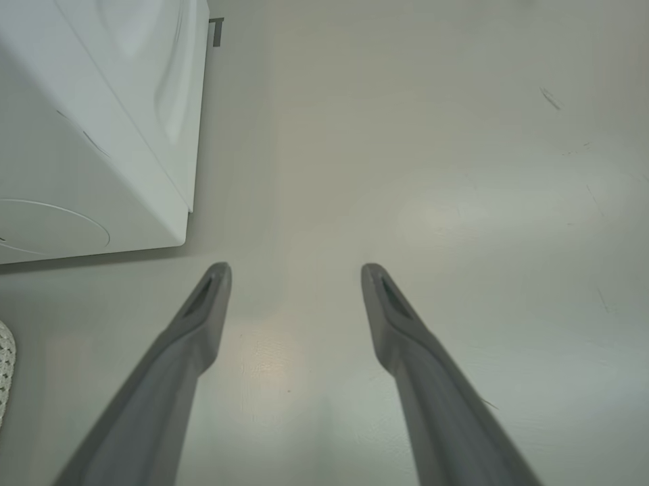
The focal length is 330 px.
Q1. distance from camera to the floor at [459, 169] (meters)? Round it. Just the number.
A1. 0.43

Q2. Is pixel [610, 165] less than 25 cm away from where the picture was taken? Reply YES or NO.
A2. NO

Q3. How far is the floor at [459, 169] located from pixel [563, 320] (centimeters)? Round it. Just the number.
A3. 20

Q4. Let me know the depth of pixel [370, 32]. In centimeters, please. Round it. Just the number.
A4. 58

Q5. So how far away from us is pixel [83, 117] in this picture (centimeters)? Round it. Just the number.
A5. 18

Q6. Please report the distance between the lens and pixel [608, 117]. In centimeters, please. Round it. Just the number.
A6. 48

